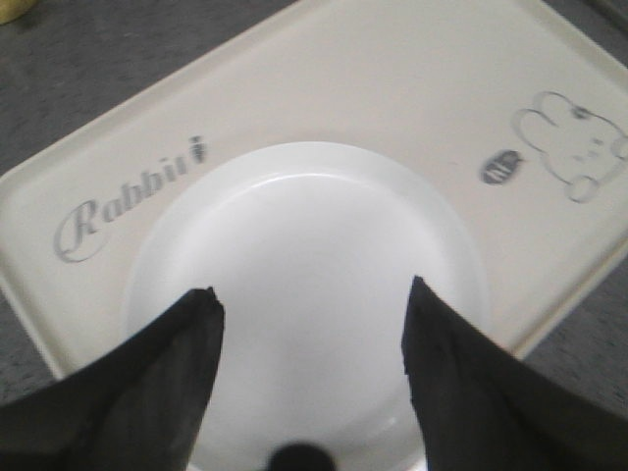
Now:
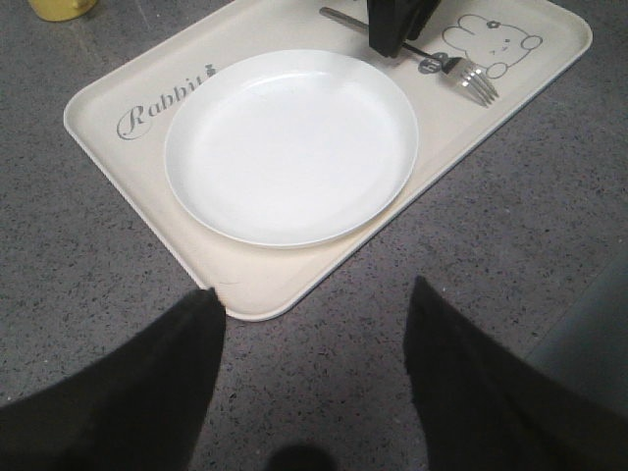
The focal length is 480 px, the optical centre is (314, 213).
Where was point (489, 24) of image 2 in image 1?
[575, 111]
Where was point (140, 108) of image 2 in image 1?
[92, 206]
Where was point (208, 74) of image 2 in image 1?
[195, 154]
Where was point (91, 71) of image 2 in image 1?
[21, 128]
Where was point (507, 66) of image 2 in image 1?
[594, 183]
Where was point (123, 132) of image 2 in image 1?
[65, 249]
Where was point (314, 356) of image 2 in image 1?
out of view
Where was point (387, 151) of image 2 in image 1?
hidden
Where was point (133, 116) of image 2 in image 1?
[81, 219]
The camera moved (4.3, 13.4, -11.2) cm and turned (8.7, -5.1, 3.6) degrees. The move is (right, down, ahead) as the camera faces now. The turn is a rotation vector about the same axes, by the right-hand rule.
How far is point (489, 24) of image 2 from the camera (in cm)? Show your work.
Same point in image 1: (575, 111)
Lens distortion: small
Without the rotation = (575, 111) rotated by (-8.7, 5.1, -3.6) degrees = (621, 164)
Parallax in y = 164 − 24 = 140 px
Pixels from centre = 164 − 213 = -49 px
Depth = (focal length × move down − pixels from centre × move ahead) ÷ parallax = (480 × 13.4 − (-49) × (-11.2)) ÷ 140 = (6432 − 548.8) ÷ 140 = 5883.2 ÷ 140 = 42.0 cm
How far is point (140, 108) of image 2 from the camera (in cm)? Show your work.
Same point in image 1: (92, 206)
Lens distortion: small
Without the rotation = (92, 206) rotated by (-8.7, 5.1, -3.6) degrees = (142, 291)
Parallax in y = 291 − 108 = 183 px
Pixels from centre = 291 − 213 = 78 px
Depth = (focal length × move down − pixels from centre × move ahead) ÷ parallax = (480 × 13.4 − 78 × (-11.2)) ÷ 183 = (6432 − (-873.6)) ÷ 183 = 7305.6 ÷ 183 = 39.9 cm
